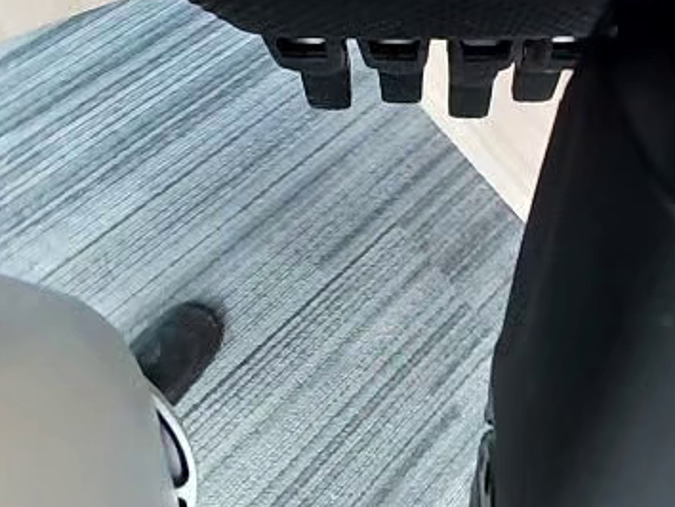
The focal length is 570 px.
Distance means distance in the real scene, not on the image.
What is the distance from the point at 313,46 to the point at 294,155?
54.6 cm

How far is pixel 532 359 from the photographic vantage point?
0.063 m

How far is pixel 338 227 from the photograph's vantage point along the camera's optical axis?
2.113 ft

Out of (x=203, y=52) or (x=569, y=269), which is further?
(x=203, y=52)

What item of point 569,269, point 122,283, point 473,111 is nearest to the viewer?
point 569,269

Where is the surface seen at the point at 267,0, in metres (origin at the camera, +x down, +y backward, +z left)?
(-0.030, -0.068, 0.008)

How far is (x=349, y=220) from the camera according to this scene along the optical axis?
2.122ft

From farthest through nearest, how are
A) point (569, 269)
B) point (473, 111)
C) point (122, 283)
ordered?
1. point (122, 283)
2. point (473, 111)
3. point (569, 269)

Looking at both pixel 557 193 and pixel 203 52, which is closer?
pixel 557 193

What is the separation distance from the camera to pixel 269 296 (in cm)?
62.6

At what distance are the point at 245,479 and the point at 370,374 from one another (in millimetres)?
155

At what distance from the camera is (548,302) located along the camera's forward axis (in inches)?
2.35

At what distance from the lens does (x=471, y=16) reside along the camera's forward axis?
70 mm

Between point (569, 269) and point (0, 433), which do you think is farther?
point (0, 433)

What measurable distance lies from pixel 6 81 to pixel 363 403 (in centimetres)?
48.5

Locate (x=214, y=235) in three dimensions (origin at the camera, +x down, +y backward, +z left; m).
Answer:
(-0.021, -0.626, 0.125)

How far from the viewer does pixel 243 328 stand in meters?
0.619

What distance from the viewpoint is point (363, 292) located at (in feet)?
2.098

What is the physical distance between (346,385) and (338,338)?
5.0 cm

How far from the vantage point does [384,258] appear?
25.48 inches

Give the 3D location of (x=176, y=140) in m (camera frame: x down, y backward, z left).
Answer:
(-0.122, -0.633, 0.167)

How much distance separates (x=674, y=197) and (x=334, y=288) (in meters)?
0.595

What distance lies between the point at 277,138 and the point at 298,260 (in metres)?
0.138
